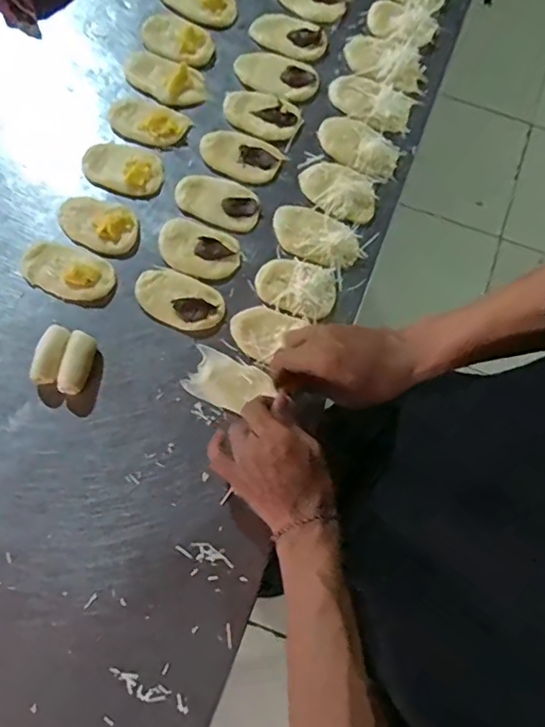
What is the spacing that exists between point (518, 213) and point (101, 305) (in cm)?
143.0

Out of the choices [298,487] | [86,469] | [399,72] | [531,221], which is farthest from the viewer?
[531,221]

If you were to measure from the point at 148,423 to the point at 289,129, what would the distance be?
1.214ft

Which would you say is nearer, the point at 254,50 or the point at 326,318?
the point at 326,318

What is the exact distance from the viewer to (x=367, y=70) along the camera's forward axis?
0.650 meters

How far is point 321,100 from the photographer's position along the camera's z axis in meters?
0.639

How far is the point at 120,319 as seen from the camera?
1.823ft

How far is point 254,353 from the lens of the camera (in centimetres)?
55.8

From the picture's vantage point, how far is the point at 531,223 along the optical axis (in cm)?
160.9

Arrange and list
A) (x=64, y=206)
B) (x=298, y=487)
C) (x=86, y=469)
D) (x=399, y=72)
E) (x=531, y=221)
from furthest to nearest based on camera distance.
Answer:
(x=531, y=221), (x=399, y=72), (x=64, y=206), (x=86, y=469), (x=298, y=487)

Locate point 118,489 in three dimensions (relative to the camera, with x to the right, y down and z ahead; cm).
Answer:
(-15.5, 12.6, 51.7)

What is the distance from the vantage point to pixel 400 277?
181.1cm

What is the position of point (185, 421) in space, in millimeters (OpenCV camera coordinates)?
(-91, 60, 542)

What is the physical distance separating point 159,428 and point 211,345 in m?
0.102

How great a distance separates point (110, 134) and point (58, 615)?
51.4cm

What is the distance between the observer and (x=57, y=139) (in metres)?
0.598

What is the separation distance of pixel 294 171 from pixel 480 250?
3.944 ft

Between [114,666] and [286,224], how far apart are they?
0.472m

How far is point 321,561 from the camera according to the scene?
0.421 metres

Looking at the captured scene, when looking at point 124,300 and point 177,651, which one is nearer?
point 177,651

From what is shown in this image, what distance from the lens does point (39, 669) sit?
0.464 metres

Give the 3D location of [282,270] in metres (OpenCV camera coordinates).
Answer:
(0.008, -0.101, 0.579)

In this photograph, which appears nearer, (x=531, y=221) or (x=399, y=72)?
(x=399, y=72)
